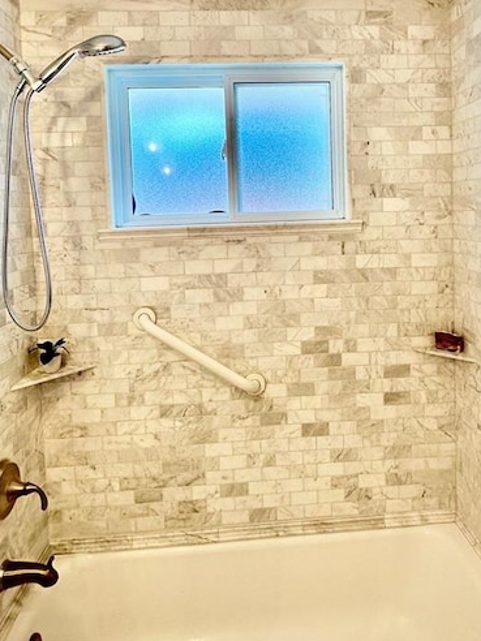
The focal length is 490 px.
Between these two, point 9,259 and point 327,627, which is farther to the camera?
point 327,627

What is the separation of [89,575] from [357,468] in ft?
3.59

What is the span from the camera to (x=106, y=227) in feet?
6.11

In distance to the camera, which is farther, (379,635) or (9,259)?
(379,635)

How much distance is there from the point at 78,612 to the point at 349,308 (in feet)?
4.92

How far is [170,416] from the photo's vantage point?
201 centimetres

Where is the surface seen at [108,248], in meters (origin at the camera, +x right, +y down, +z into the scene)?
(-0.50, -0.29, 1.88)

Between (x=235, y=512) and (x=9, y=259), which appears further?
(x=235, y=512)

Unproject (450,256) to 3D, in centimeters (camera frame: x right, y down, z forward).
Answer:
(85, -27, 191)

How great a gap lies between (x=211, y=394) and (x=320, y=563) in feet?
2.56

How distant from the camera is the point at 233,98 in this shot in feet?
5.99

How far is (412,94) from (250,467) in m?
1.60

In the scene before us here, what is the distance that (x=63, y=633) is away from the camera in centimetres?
201

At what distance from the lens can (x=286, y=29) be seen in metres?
1.70

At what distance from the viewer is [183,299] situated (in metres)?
1.92

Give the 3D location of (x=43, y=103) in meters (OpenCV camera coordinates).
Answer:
(-0.74, -0.82, 1.76)

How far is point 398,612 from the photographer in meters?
2.08

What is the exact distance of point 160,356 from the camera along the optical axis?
1.97m

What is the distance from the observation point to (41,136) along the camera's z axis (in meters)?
1.79

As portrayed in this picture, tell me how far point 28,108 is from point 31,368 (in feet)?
3.04

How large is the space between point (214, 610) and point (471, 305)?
1519 mm
